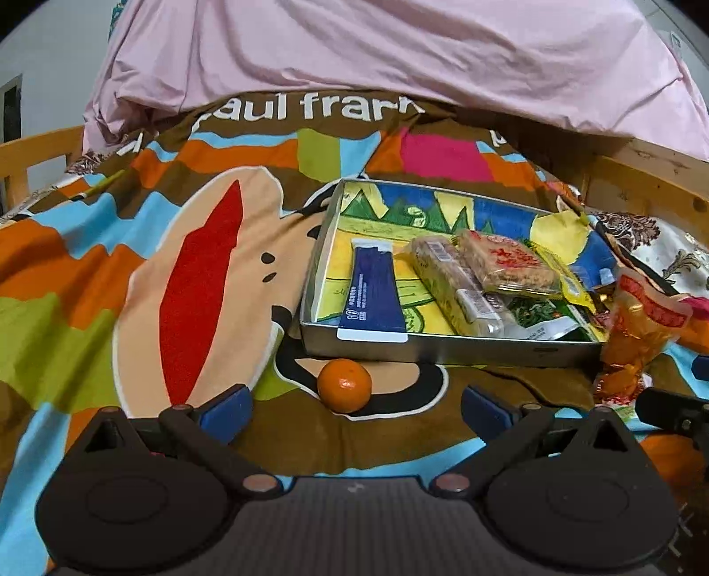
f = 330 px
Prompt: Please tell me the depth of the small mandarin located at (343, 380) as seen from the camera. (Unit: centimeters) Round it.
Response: About 18 centimeters.

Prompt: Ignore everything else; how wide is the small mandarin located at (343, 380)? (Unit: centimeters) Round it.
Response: About 3 centimeters.

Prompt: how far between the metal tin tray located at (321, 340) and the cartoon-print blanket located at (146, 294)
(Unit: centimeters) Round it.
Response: About 14 centimeters.

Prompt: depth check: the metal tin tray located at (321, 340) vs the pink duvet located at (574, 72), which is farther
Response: The pink duvet.

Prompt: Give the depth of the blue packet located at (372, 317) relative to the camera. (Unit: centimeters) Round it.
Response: About 22 centimeters.

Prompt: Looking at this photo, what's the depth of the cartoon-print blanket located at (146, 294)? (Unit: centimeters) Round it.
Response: About 21 centimeters.

